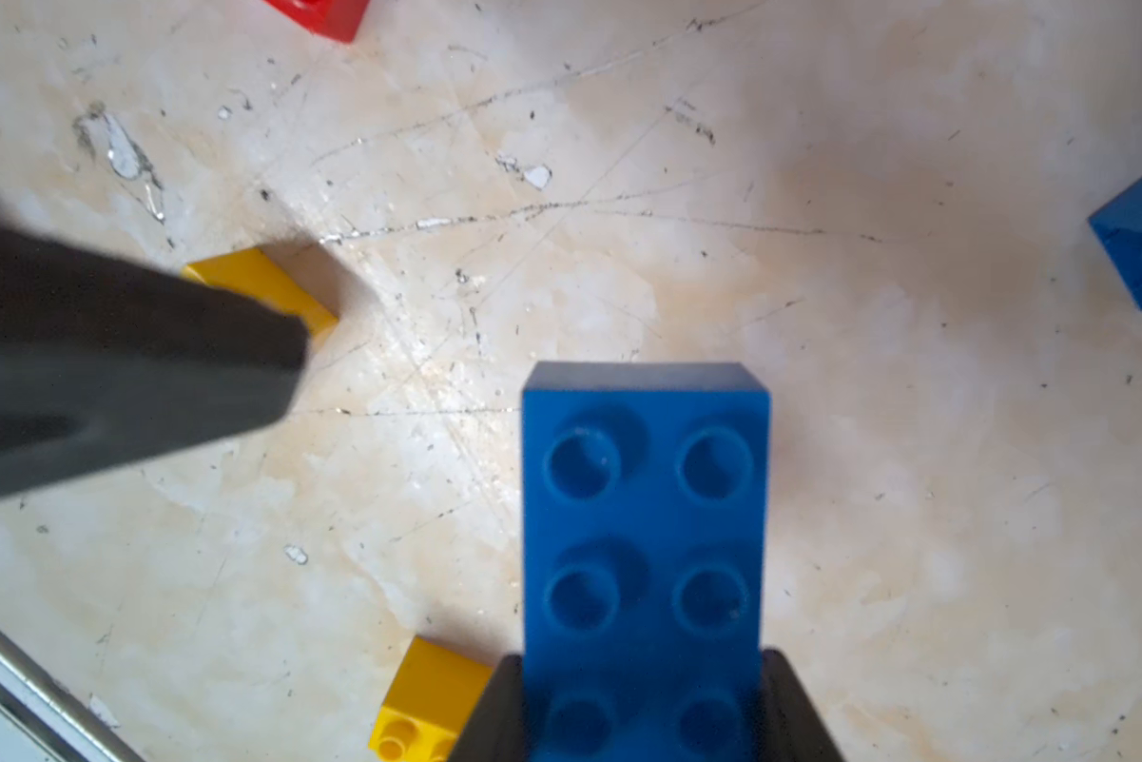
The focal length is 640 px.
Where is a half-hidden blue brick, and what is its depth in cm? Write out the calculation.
Location: (642, 439)
Edges: (525, 620), (759, 622)
Size in the image = √((759 − 525)² + (622 − 620)²) = 234 px
Actual size ≈ 3.0 cm
Depth = focal length × actual size / size in the image = 640 × 3.0 / 234 = 8.2 cm
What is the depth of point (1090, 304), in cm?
18.2
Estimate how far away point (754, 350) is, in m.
0.189
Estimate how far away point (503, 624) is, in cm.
21.6
